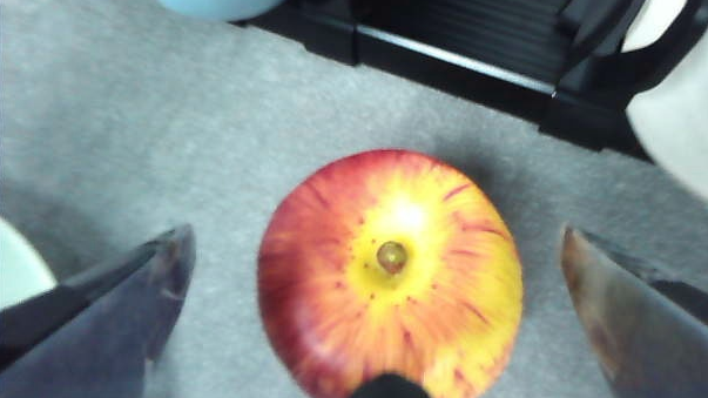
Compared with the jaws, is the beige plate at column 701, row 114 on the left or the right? right
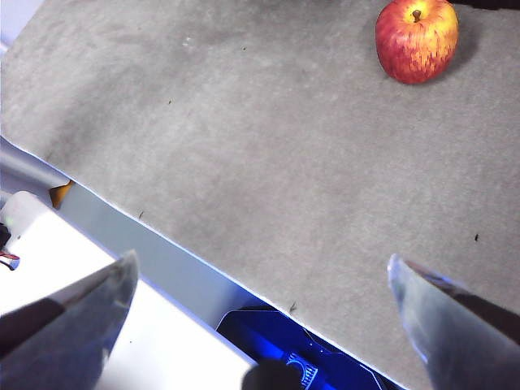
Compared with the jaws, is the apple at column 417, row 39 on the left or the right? right
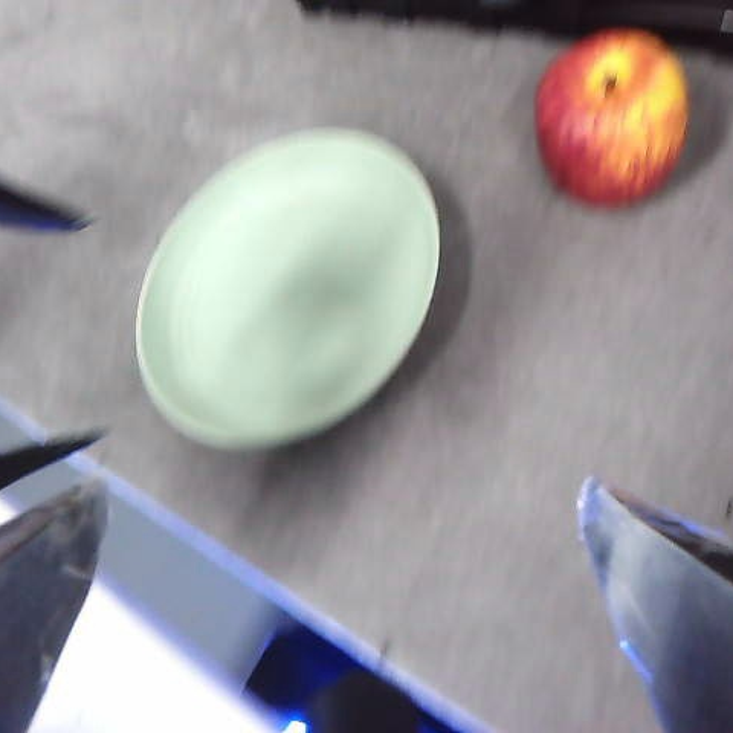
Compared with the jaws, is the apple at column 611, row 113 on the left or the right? right
